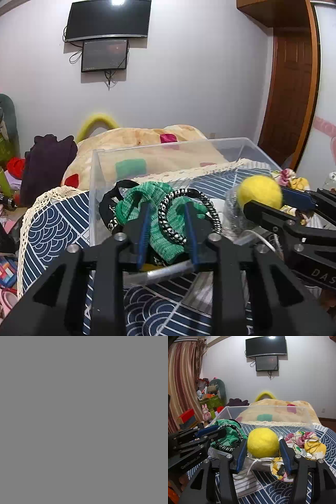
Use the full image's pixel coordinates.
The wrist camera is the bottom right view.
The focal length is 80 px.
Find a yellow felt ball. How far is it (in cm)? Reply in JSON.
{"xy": [263, 442], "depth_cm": 10.0}
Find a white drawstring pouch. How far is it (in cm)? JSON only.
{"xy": [257, 460], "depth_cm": 9.9}
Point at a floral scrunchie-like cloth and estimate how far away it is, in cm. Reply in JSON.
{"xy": [305, 444], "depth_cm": 10.1}
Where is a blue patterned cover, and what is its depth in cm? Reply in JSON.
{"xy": [329, 439], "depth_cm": 16.6}
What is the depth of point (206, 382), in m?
1.334
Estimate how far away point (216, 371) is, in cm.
133.3
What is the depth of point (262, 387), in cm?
142.4
